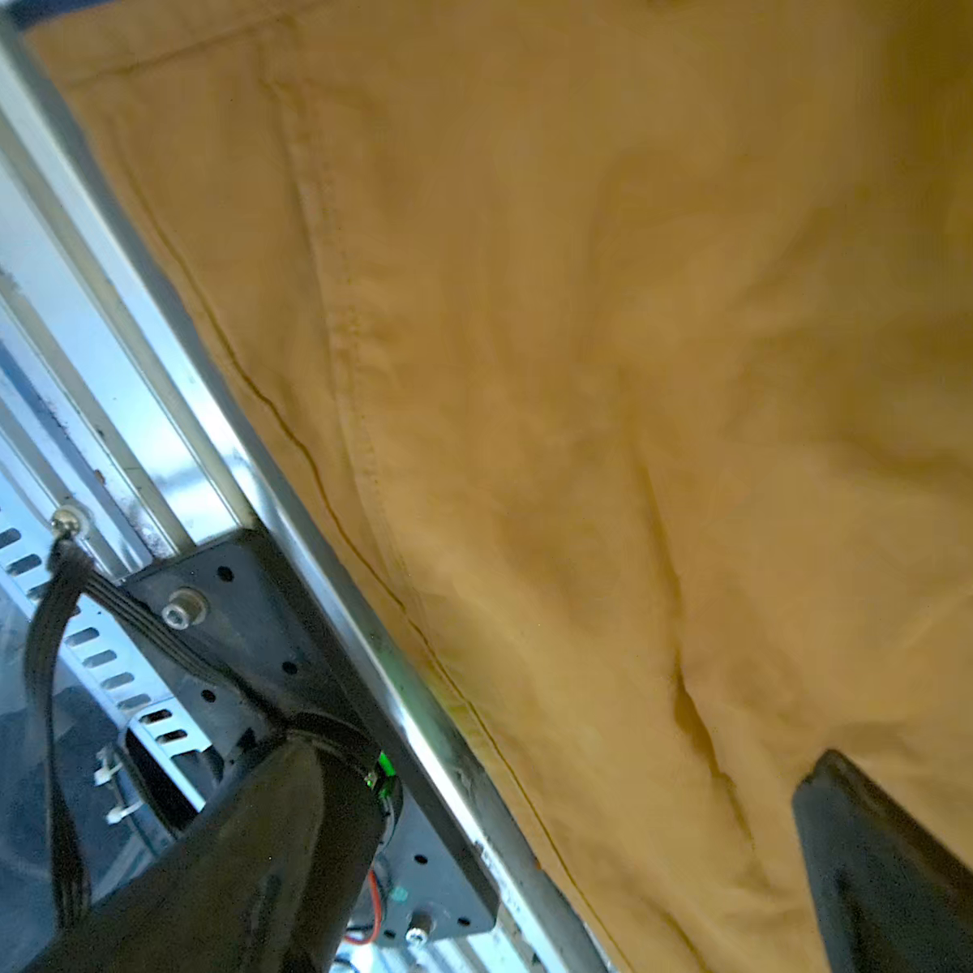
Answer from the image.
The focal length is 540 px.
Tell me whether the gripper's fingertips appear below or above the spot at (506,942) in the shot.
above
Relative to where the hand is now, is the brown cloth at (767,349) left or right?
right
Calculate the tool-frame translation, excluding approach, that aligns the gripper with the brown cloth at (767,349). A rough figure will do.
56 millimetres to the right, then 52 millimetres up
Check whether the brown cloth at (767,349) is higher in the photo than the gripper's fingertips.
yes
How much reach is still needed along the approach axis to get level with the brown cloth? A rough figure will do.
75 millimetres
